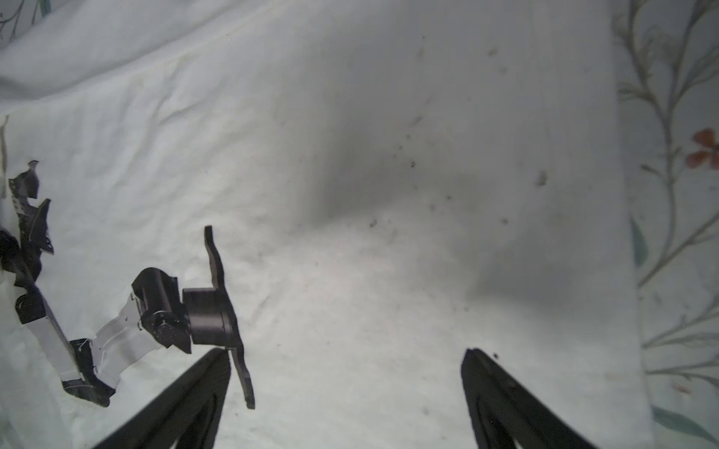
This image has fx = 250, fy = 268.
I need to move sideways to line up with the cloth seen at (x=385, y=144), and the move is 2.0 cm to the right.
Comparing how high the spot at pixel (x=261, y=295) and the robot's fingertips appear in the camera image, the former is higher.
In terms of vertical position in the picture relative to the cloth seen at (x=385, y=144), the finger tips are further down.
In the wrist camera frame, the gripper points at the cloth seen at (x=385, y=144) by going up.
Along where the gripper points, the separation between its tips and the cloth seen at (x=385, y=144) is 6.2 cm.
